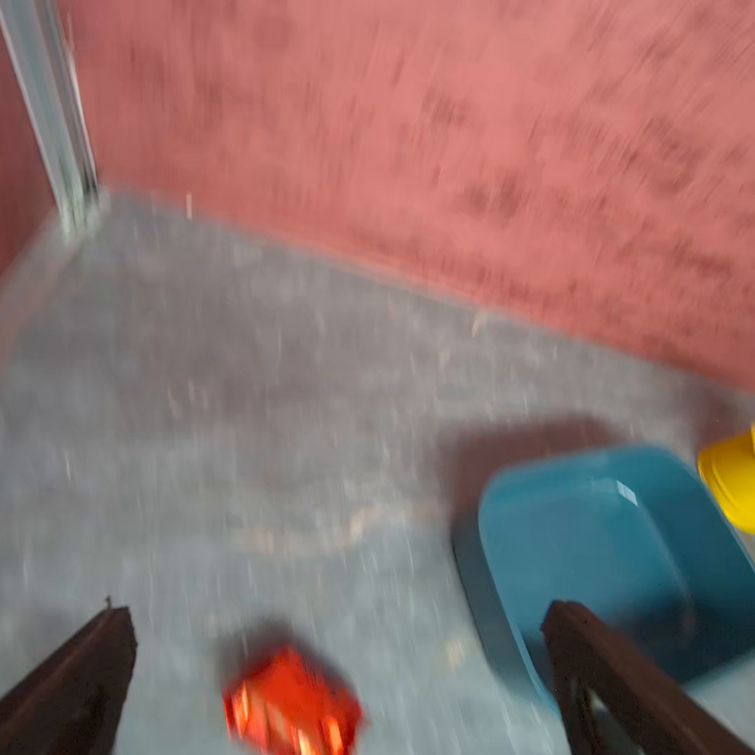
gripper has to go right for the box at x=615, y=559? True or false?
true
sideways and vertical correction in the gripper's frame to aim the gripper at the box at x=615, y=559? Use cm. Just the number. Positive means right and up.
(25.1, -22.6)
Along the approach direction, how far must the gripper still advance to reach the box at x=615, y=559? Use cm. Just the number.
22.0
